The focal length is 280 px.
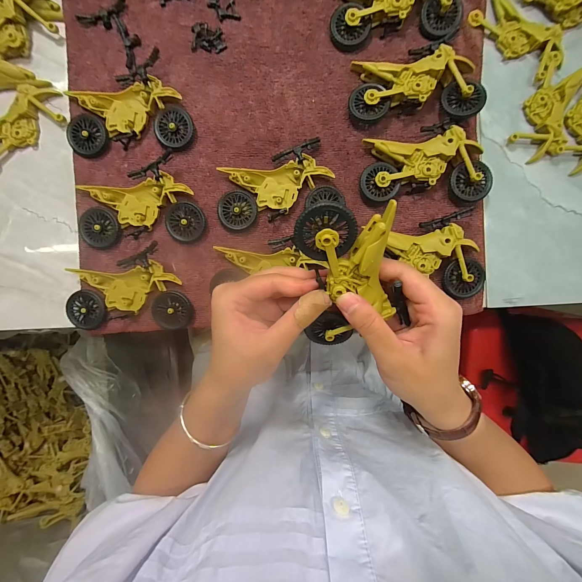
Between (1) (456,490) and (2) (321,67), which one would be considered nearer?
(1) (456,490)

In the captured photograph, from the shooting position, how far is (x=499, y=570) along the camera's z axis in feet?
0.501

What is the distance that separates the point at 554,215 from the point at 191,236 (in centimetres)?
35.5

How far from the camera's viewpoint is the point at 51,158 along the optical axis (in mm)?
277

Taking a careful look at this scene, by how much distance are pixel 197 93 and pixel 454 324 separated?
11.79 inches

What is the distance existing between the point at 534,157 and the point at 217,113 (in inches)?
12.23

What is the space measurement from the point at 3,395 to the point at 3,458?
135mm

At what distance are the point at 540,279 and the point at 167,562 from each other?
39.0 cm

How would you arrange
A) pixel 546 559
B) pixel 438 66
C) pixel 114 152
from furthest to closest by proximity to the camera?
pixel 114 152, pixel 438 66, pixel 546 559

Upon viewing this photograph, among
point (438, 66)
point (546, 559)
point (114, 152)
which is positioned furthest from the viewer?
point (114, 152)

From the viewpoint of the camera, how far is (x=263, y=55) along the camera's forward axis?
26.7cm

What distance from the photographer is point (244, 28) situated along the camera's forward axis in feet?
0.873

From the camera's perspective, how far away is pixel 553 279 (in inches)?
11.05

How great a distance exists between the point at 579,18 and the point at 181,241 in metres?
0.431

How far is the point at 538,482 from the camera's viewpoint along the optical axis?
24.4 cm

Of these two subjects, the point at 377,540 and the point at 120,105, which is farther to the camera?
the point at 120,105

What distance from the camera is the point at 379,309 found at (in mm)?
200

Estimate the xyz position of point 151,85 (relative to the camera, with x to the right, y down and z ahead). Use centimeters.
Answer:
(-12.9, -18.9, 25.9)

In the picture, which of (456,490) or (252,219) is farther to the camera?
(252,219)

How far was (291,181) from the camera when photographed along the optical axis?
271 millimetres

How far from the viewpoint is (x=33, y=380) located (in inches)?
22.54

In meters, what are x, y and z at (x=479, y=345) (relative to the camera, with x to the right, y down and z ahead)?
(0.384, 0.110, 0.572)

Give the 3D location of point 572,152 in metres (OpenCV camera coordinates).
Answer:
(0.275, -0.136, 0.274)
